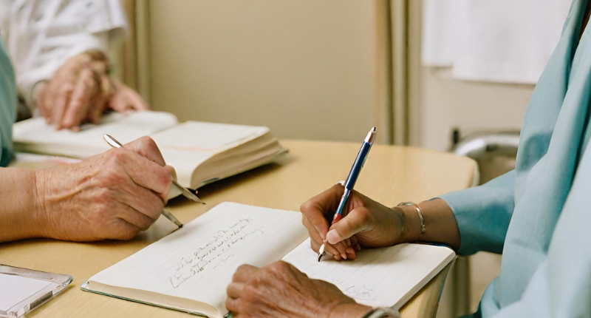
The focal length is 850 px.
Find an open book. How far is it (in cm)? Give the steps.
Location: (171, 136)
Edges: (13, 132), (284, 151)
Apparent size = √((284 - 13)² + (151 - 132)²) = 272 px
Physical size ≈ 37.6 cm
Depth = focal length × physical size / apparent size = 850 × 37.6 / 272 = 117.5 cm
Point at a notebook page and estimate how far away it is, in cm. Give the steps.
Location: (376, 271)
Edges: (284, 260), (453, 257)
Apparent size = √((453 - 284)² + (260 - 257)²) = 169 px
Physical size ≈ 15.9 cm
Depth = focal length × physical size / apparent size = 850 × 15.9 / 169 = 80.0 cm
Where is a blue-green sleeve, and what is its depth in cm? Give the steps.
Location: (484, 214)
Edges: (466, 254), (513, 170)
Apparent size = √((513 - 466)² + (254 - 170)²) = 96 px
Physical size ≈ 10.8 cm
Depth = focal length × physical size / apparent size = 850 × 10.8 / 96 = 95.6 cm
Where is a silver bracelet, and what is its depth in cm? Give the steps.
Location: (419, 216)
Edges: (408, 202), (422, 239)
Apparent size = √((422 - 408)² + (239 - 202)²) = 40 px
Physical size ≈ 4.3 cm
Depth = focal length × physical size / apparent size = 850 × 4.3 / 40 = 91.4 cm
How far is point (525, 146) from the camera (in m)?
0.852
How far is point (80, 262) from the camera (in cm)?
86.5
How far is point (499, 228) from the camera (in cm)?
96.2
